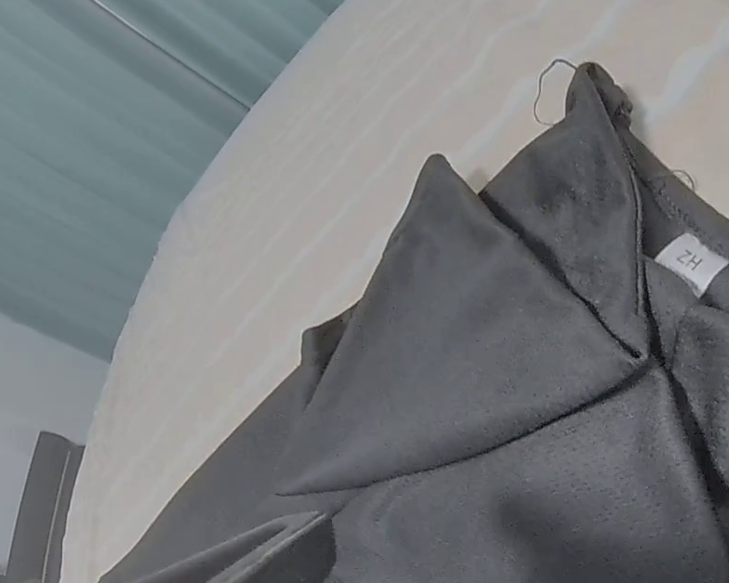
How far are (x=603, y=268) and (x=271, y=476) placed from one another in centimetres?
18.3

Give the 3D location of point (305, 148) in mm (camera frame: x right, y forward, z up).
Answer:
(-68, 532, 153)

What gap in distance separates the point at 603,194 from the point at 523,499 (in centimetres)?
9.1

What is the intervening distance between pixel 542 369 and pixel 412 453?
54 millimetres

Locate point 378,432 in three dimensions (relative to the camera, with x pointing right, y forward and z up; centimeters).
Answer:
(0.4, 16.9, -4.9)

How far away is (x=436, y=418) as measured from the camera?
0.147 meters

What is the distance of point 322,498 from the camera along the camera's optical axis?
193 mm

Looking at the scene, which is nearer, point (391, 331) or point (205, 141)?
point (391, 331)

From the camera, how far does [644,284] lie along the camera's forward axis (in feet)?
0.360

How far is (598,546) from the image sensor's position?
8.8 cm

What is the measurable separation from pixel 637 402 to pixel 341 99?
1.598ft

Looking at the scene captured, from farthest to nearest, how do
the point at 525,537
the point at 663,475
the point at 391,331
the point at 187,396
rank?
the point at 187,396
the point at 391,331
the point at 525,537
the point at 663,475

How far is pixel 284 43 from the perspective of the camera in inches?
60.44

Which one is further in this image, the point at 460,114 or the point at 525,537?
the point at 460,114

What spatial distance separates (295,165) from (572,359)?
1.527ft

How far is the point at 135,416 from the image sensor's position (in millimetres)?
675

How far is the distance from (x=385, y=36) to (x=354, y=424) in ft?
1.553

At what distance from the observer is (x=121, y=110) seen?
1.677 m

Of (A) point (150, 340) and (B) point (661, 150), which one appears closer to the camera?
(B) point (661, 150)

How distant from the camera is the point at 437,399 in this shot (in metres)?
0.151

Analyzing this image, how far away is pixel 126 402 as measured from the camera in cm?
78.5

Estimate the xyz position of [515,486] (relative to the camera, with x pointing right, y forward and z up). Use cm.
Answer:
(3.6, 11.5, -5.1)

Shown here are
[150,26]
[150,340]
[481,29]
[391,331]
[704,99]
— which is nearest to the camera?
[704,99]
